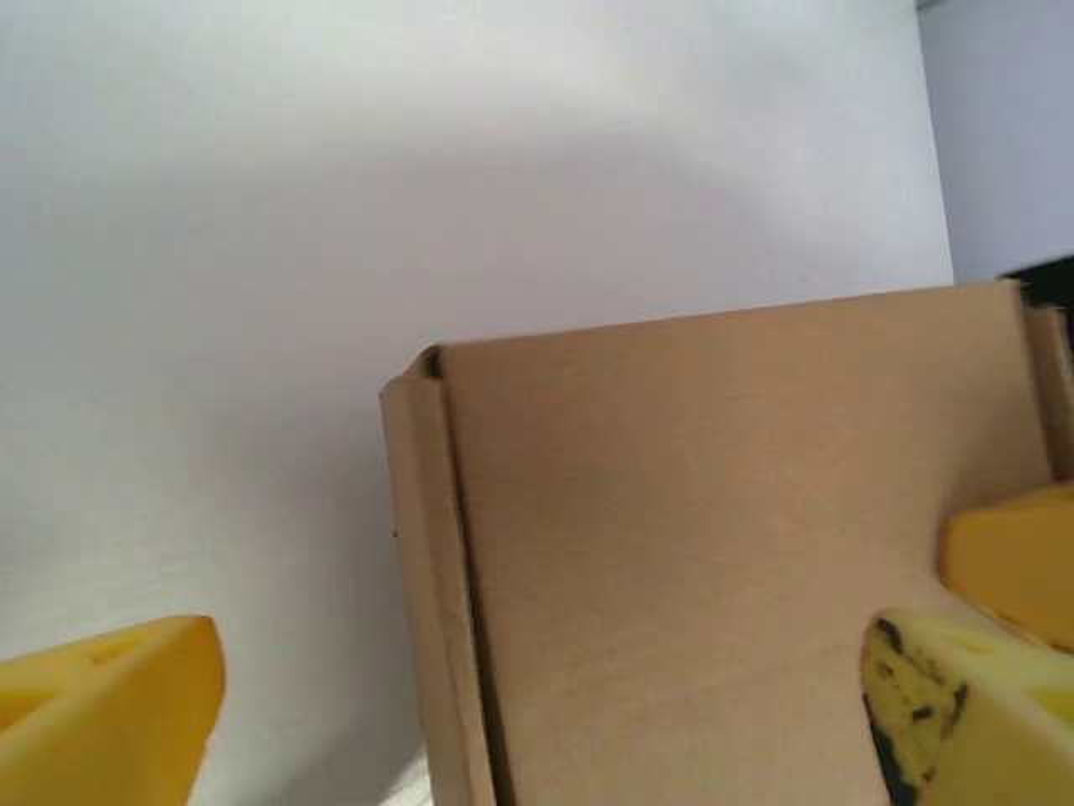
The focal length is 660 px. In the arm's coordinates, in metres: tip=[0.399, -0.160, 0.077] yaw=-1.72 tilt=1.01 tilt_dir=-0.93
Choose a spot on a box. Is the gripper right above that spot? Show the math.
Box: pixel (662, 519)
Going straight down, the gripper lands at: (485, 637)
Offset right in the picture ≈ 0.031 m
Offset up in the picture ≈ 0.019 m
Picture right, in the arm's axes = (cos(yaw), sin(yaw)) = (cos(-1.72), sin(-1.72)) = (-0.149, -0.989)
Picture up, in the arm's axes = (-sin(yaw), cos(yaw)) = (0.989, -0.149)
Move = offset right · picture right + offset up · picture up = 0.031 · (-0.149, -0.989) + 0.019 · (0.989, -0.149) = (0.014, -0.033) m
New position = tip + move = (0.399, -0.160) + (0.014, -0.033) = (0.413, -0.193) m
Distance to move = √(0.014² + (-0.033)²) = 0.036 m
Lined up (within 0.02 m)? 0.036 ≥ 0.02, so no
